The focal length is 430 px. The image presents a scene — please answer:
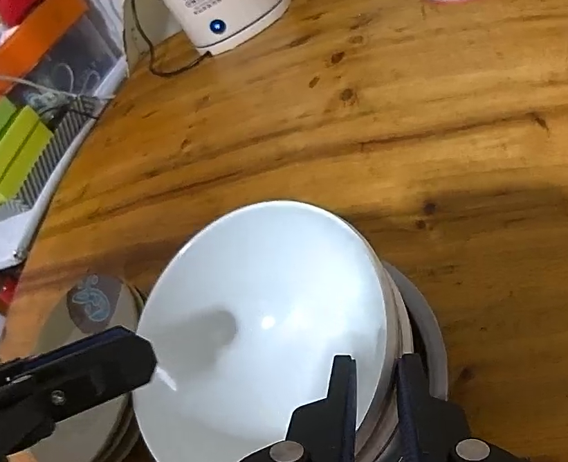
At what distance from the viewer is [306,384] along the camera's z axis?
0.533 feet

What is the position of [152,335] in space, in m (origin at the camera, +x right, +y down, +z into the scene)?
(-0.057, 0.042, 0.170)

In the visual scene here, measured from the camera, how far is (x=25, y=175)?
0.619 meters

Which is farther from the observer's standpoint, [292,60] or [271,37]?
[271,37]

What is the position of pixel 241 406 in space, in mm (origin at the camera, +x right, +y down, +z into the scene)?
(-19, 71, 164)

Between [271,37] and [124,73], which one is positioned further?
[124,73]

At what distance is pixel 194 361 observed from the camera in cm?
17.1

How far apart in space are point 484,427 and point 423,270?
3.37 inches

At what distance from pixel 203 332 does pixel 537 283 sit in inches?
6.04

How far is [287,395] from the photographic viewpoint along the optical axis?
6.47 inches

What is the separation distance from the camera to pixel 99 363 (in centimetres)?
12.7

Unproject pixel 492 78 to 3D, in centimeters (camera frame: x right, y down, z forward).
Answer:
(14.1, -11.0, 25.8)

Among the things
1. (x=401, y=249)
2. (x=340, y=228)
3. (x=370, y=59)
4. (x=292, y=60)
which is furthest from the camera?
(x=292, y=60)

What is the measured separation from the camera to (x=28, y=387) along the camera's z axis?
10.9cm

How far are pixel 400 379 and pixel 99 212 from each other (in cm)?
40.6

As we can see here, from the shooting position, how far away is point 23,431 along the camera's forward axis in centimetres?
9.7

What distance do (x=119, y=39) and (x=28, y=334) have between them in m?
0.648

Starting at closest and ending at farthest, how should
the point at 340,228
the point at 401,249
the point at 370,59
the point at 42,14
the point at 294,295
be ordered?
the point at 340,228 → the point at 294,295 → the point at 401,249 → the point at 370,59 → the point at 42,14

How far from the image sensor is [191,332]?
0.175 metres

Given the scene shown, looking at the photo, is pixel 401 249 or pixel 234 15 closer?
pixel 401 249

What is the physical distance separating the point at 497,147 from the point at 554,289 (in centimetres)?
9.8

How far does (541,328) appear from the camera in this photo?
0.159 m

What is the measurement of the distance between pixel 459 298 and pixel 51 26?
803 mm
